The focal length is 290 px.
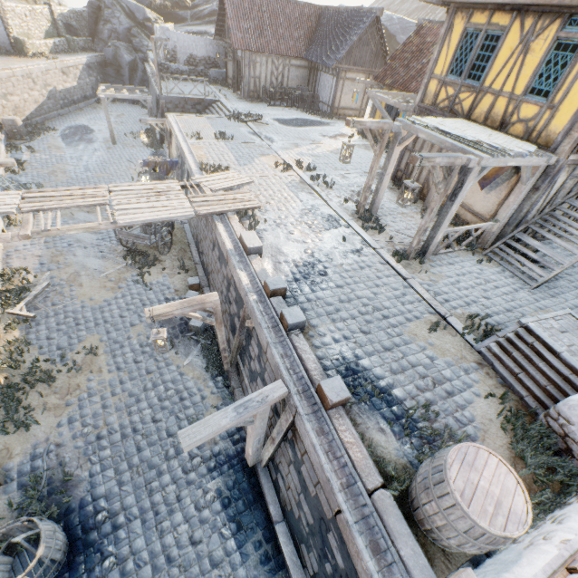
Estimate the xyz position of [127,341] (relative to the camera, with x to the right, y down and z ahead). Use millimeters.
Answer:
(-5082, 1638, 9119)

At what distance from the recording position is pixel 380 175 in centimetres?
973

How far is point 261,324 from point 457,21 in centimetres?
1201

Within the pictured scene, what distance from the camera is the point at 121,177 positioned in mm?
17206

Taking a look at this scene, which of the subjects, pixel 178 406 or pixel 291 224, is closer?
pixel 178 406

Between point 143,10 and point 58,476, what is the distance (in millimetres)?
39917

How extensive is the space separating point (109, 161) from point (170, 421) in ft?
59.2

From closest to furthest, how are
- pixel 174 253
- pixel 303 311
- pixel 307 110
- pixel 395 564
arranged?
pixel 395 564, pixel 303 311, pixel 174 253, pixel 307 110

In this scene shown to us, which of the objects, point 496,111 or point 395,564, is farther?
point 496,111

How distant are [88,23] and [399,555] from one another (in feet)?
147

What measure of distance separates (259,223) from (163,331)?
4423 millimetres

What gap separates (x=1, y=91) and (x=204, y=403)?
2516cm

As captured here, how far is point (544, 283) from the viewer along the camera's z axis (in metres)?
8.39

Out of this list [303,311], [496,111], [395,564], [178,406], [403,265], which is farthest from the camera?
[496,111]

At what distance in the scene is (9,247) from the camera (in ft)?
37.7

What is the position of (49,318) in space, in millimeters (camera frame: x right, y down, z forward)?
(-7720, 948, 9347)

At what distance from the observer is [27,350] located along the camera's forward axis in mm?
8307

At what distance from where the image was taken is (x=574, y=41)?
722 centimetres

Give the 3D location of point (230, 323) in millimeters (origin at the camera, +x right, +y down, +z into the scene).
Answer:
(-1746, 1044, 8680)

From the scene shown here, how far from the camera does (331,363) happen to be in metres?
5.59

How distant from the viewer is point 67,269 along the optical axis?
11050mm

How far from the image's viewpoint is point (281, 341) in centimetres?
579

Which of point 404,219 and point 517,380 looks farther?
point 404,219
